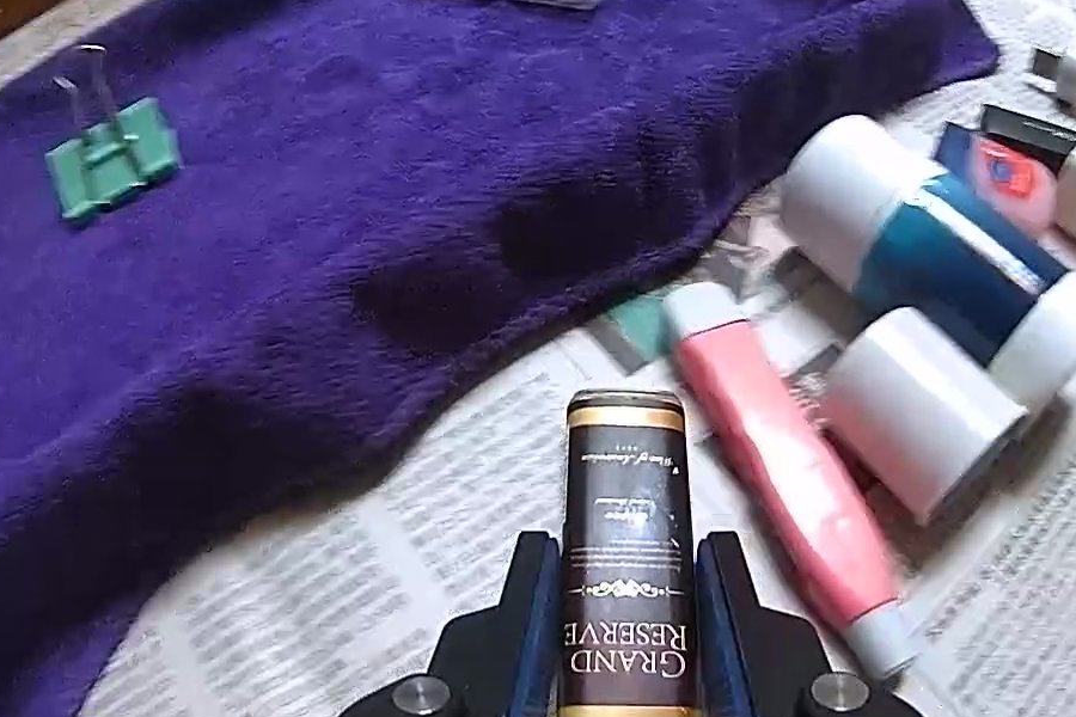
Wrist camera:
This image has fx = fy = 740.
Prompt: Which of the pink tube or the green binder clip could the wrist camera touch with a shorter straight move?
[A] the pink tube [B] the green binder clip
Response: A

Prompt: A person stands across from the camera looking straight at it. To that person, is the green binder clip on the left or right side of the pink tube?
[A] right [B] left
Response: A

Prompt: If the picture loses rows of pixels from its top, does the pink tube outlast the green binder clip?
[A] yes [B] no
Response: A

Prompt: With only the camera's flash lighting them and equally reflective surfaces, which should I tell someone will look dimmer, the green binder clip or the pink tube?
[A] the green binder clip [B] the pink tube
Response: A

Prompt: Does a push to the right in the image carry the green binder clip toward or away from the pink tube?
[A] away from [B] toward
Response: B

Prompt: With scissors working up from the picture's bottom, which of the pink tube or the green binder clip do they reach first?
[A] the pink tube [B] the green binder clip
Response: A

